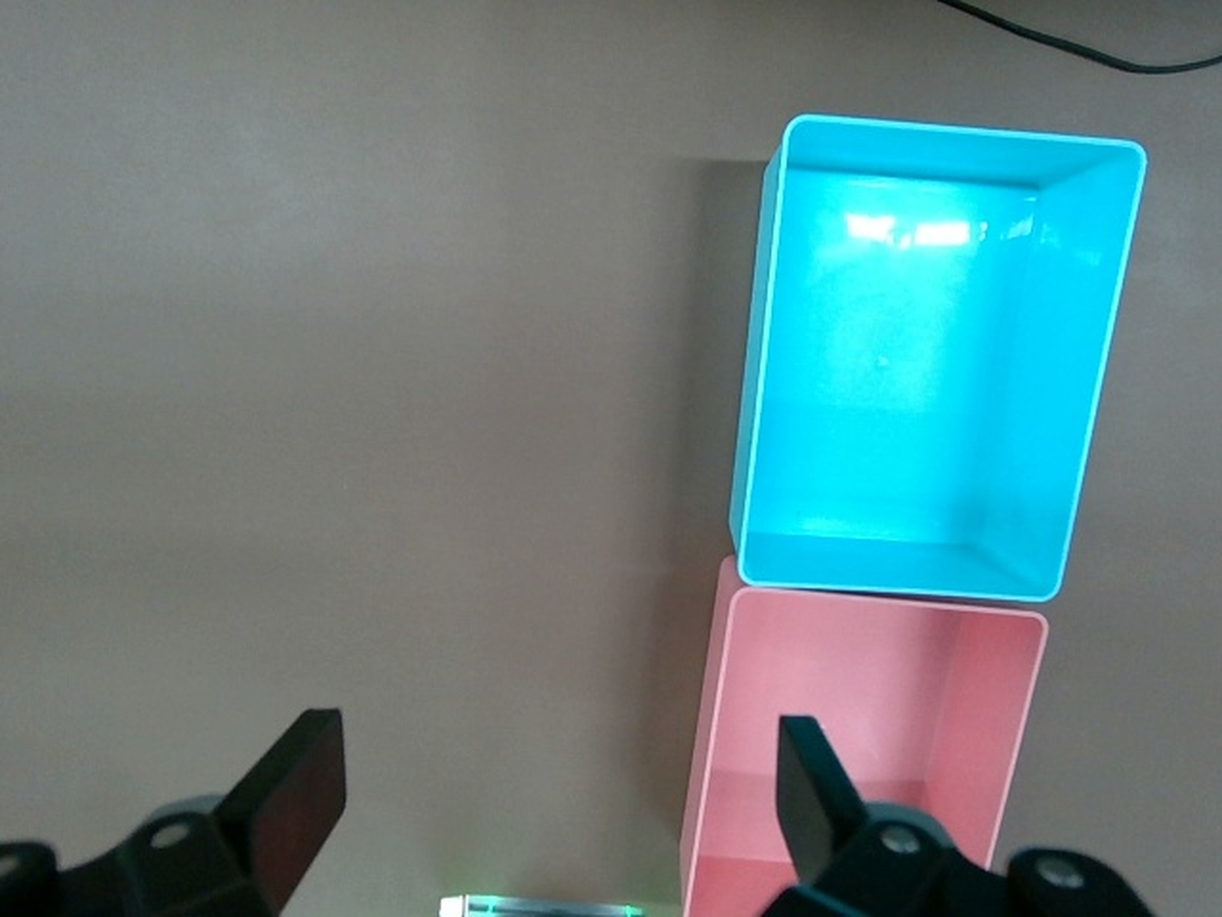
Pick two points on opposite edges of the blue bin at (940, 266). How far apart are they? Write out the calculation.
Physical size: about 32.4 cm
Edge pixels: (911, 593), (959, 129)
Apparent size = sqrt((959 - 911)^2 + (593 - 129)^2) = 466 px
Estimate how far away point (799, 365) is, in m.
0.605
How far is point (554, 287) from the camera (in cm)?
58.7
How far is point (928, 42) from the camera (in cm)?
55.3
